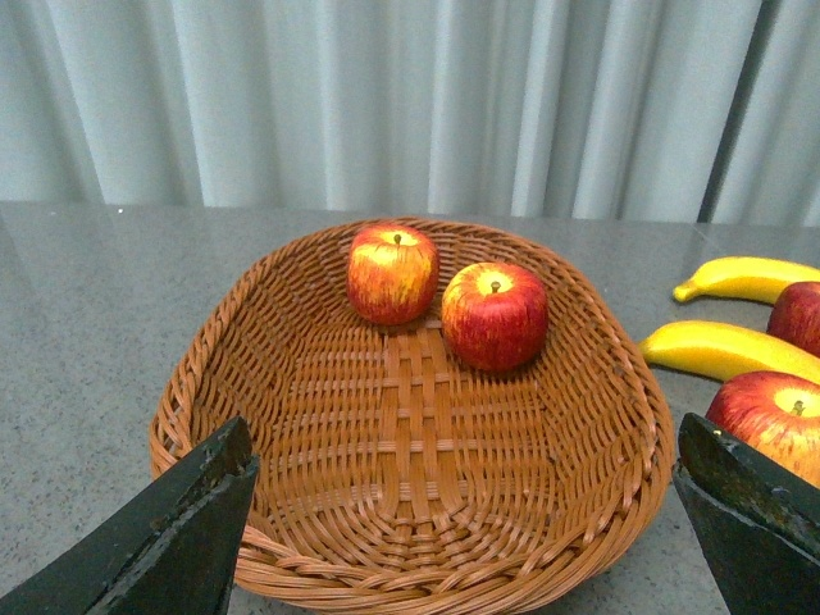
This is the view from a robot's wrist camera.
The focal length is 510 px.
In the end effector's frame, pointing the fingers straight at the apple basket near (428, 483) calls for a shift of 1 millimeter to the right and 137 millimeters down.
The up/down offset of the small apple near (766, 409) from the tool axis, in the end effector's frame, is 92 millimeters down.
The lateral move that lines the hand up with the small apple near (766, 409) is 163 millimeters to the right.
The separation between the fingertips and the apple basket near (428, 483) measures 174 millimeters.
